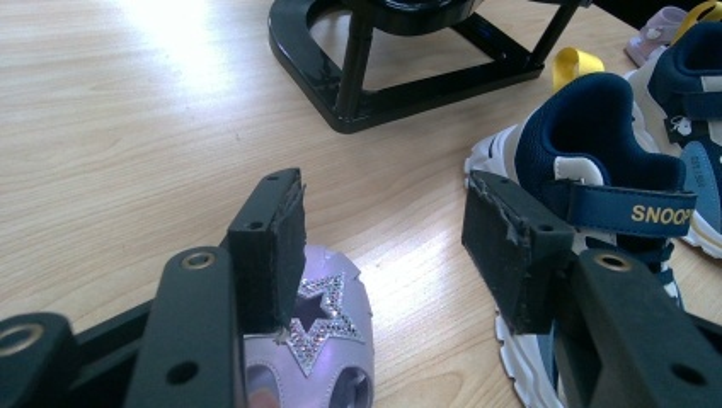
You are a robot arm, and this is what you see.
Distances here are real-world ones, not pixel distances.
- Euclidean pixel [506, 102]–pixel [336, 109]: 18.3 cm
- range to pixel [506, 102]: 36.4 cm
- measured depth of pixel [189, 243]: 21.3 cm
